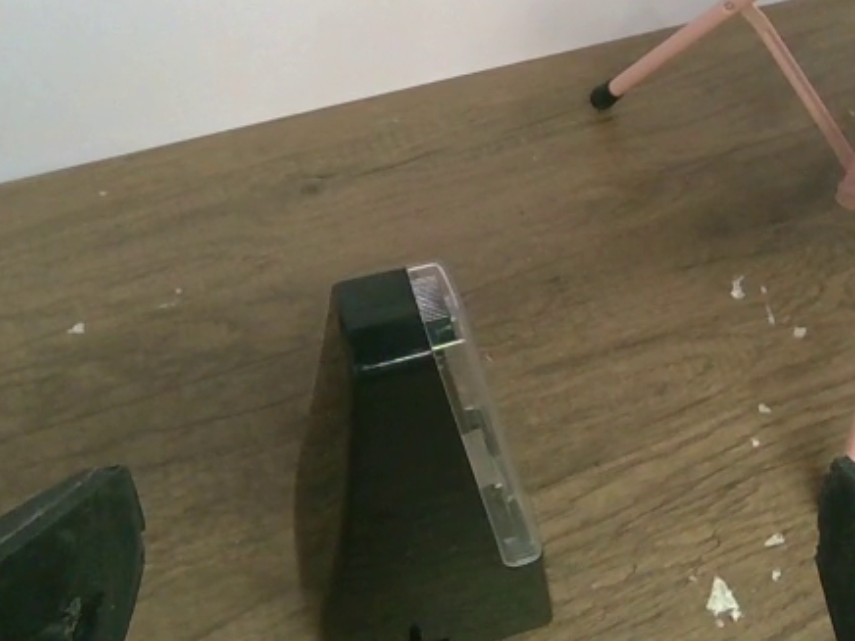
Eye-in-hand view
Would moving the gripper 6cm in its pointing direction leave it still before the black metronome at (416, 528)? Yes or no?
Yes
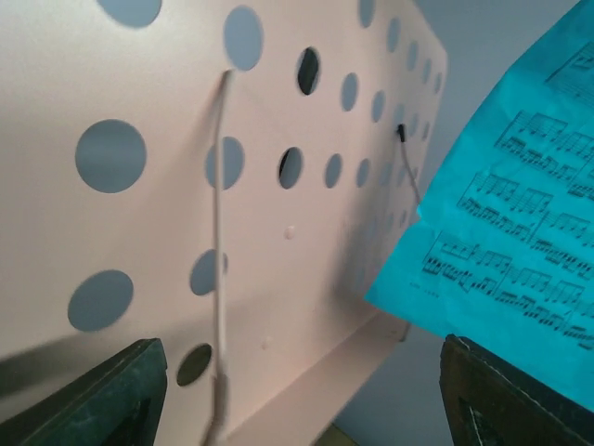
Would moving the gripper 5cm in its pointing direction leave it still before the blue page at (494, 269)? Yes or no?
Yes
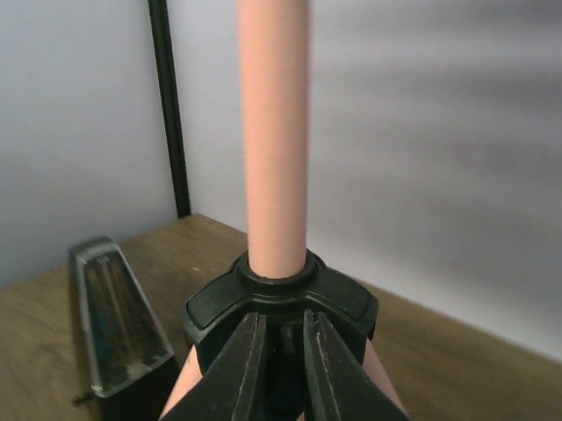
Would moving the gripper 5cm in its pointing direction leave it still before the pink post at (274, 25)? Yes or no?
No
